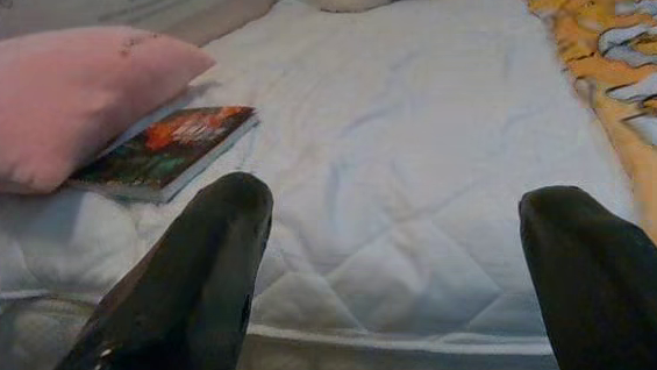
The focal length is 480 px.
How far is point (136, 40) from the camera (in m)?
0.67
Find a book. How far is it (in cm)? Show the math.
Location: (169, 150)
Endpoints: (105, 195), (251, 107)
Size in the image = sqrt((251 - 105)^2 + (195 - 107)^2) = 170 px
True size: about 20.8 cm
Depth = focal length * true size / size in the image = 480 * 20.8 / 170 = 58.7 cm
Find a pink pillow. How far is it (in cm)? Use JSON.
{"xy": [65, 100], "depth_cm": 54.7}
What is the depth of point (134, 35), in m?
0.67
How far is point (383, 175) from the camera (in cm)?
47.4
